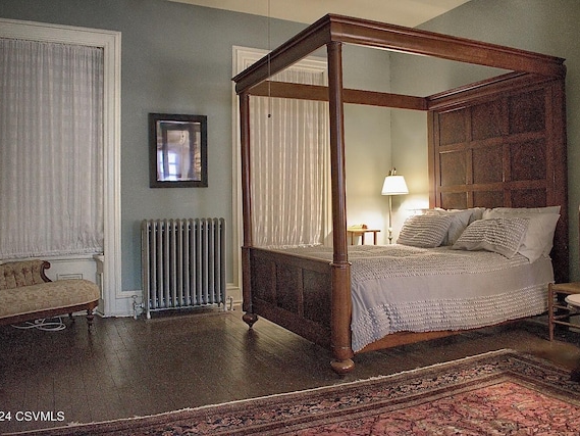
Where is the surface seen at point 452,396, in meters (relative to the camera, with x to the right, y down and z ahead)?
(0.86, 0.95, 2.88)

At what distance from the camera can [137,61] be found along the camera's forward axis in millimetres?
5263

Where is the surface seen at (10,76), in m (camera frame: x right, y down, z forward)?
(-2.45, -1.24, 4.81)

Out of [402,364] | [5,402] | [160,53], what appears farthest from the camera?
[160,53]

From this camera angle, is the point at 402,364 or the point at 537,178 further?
the point at 537,178

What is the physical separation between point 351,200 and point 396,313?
301 centimetres

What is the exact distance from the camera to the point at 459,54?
3596 millimetres

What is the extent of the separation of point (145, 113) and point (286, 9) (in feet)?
5.96

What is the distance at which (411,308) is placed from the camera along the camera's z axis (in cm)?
350

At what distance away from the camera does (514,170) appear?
4.73m

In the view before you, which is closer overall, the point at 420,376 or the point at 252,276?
the point at 420,376

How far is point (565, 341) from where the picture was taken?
399 cm

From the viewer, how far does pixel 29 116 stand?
192 inches

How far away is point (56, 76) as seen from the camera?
4.98 metres

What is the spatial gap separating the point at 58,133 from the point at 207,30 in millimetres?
1794

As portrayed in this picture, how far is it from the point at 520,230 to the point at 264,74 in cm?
229

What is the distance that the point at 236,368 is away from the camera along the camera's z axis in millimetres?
3471

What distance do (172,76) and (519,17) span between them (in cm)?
329

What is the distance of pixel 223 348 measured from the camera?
3.97 metres

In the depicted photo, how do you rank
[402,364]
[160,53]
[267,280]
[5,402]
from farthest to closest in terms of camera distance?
[160,53] → [267,280] → [402,364] → [5,402]

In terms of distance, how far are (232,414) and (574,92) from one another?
3.63 meters

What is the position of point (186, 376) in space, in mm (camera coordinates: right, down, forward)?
(-633, 963, 3321)

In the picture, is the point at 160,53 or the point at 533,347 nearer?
the point at 533,347
